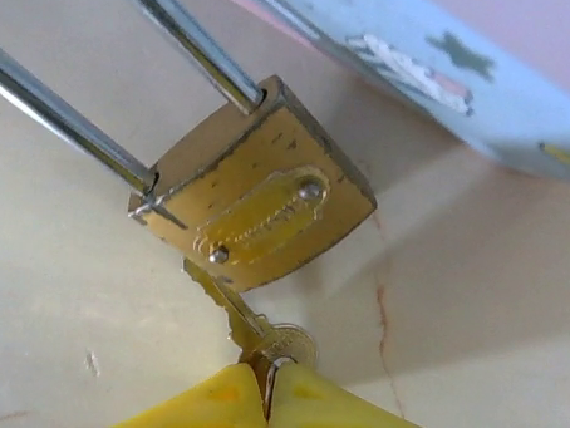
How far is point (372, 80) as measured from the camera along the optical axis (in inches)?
3.25

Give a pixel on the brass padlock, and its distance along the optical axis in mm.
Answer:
[254, 201], 72 mm

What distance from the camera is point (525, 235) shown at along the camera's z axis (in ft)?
0.290

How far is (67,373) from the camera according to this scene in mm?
99

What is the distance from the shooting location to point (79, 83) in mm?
89

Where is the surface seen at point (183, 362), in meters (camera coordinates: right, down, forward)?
(-0.020, 0.030, 0.097)

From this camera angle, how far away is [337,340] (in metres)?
0.094

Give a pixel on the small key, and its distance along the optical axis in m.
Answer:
(266, 339), 0.093 m

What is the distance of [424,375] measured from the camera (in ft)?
0.308

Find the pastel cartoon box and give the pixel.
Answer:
[414,58]

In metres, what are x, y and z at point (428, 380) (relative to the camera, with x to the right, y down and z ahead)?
(0.027, 0.032, 0.094)

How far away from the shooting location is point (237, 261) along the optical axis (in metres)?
0.078

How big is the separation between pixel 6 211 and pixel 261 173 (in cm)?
5.7

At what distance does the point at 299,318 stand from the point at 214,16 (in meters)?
0.057

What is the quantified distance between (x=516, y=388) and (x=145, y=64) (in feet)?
0.298

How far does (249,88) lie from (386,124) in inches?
1.17

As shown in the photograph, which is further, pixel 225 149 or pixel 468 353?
pixel 468 353

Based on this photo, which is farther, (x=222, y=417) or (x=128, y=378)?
(x=128, y=378)

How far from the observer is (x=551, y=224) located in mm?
88
